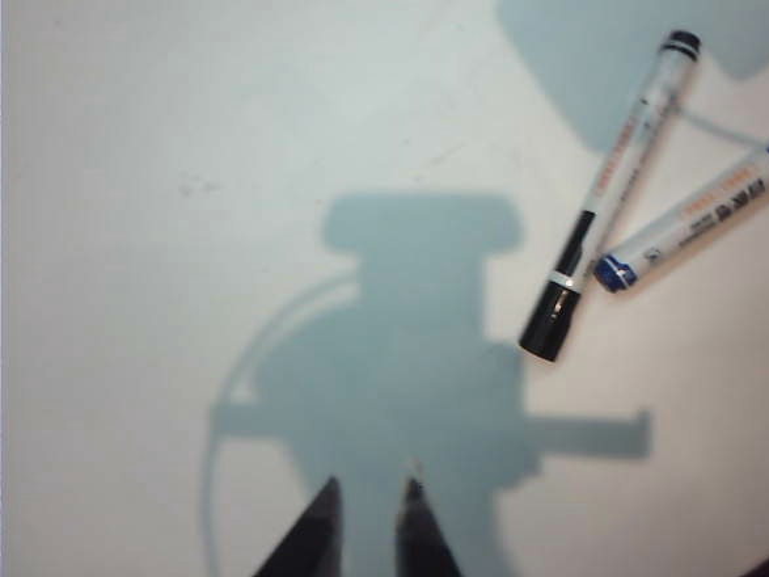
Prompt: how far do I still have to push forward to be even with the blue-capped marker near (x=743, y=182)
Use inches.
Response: Around 6.2 inches to go.

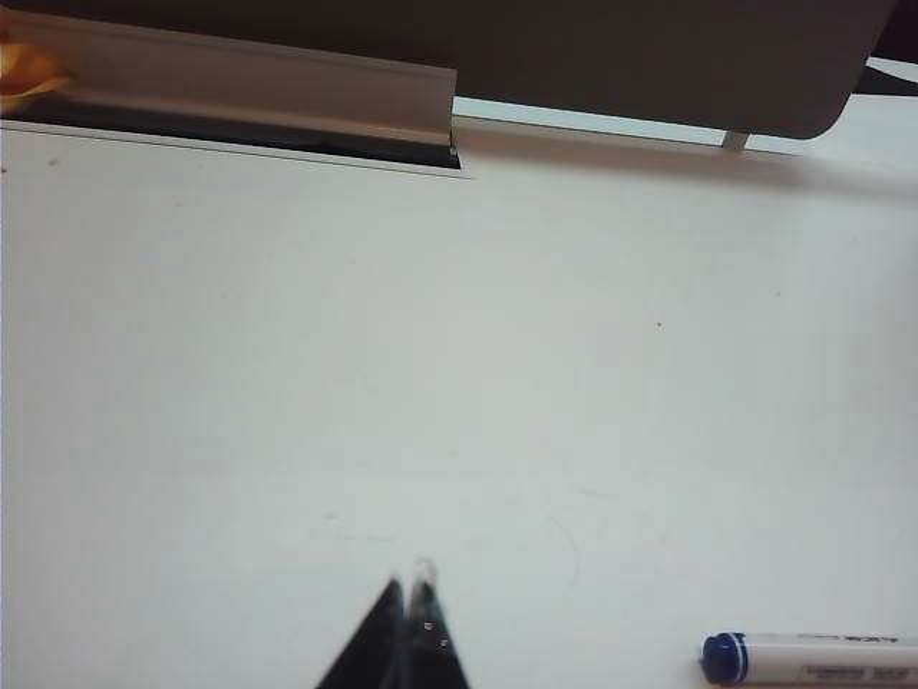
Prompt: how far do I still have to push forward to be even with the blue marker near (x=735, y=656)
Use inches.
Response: Around 2.9 inches to go.

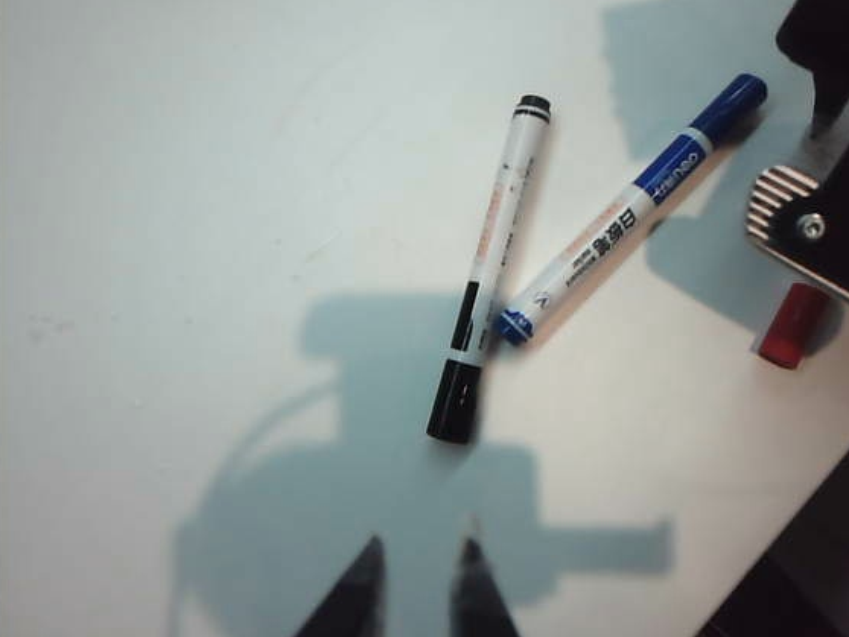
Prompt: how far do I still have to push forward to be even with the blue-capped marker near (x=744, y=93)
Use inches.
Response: Around 8.5 inches to go.

